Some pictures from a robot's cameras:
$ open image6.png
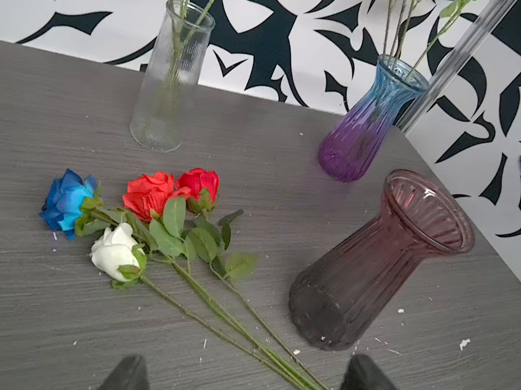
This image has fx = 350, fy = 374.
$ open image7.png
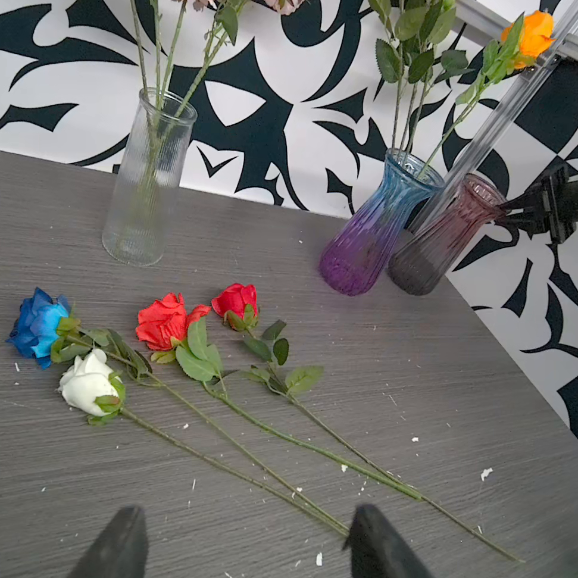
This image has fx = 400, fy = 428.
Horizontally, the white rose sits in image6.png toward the left.
